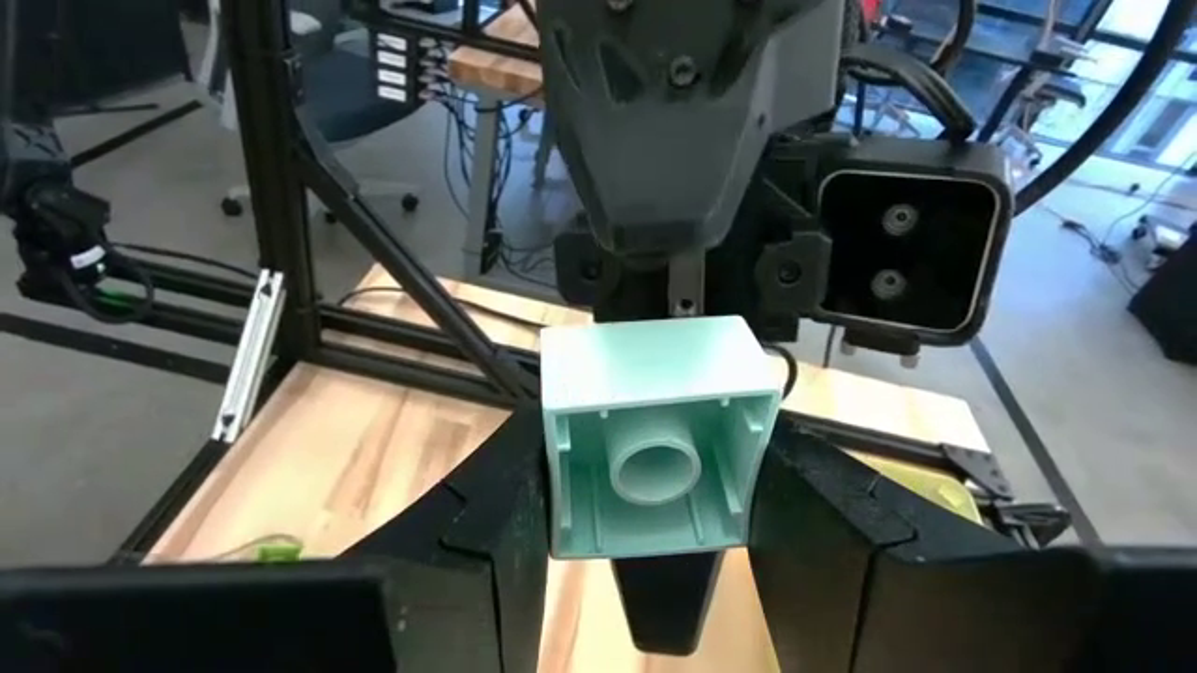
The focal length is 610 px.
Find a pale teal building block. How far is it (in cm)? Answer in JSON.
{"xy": [659, 386], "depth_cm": 8.1}
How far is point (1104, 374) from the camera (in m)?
2.511
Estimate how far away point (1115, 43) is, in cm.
408.4
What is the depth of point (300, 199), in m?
0.498
